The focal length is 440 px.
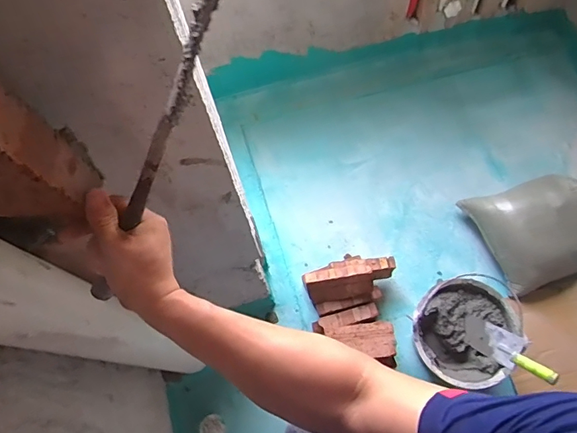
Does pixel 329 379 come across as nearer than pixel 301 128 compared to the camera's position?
Yes

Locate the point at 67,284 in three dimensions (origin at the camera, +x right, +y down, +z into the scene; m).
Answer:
(-0.290, 0.089, 0.596)

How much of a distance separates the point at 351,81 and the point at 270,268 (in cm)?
87.3

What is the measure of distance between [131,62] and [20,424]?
57.3 cm

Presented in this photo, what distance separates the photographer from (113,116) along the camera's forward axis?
18.35 inches

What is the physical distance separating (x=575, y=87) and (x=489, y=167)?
48.8cm

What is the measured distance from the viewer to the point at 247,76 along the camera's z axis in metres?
1.720

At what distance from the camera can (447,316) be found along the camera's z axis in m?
1.281

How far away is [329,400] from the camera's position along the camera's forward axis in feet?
1.426

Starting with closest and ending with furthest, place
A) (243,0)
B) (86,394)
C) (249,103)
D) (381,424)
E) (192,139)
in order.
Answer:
(381,424)
(192,139)
(86,394)
(243,0)
(249,103)

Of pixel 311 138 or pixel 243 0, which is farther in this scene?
pixel 311 138

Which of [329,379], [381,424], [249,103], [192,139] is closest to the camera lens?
[381,424]

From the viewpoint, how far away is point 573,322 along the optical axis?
1359mm

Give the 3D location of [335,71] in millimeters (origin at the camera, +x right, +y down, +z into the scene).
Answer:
(198, -600, 1801)

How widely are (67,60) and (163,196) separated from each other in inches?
10.56

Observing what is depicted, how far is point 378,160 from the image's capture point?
176.2 centimetres

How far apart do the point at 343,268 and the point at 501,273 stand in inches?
24.07

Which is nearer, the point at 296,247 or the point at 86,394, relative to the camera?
the point at 86,394

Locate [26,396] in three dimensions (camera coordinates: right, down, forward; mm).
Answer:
(-403, 277, 703)

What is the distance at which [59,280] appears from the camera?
0.582 m

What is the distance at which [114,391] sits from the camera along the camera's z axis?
0.991m

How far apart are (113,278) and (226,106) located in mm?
1417

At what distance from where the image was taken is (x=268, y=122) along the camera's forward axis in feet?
5.920
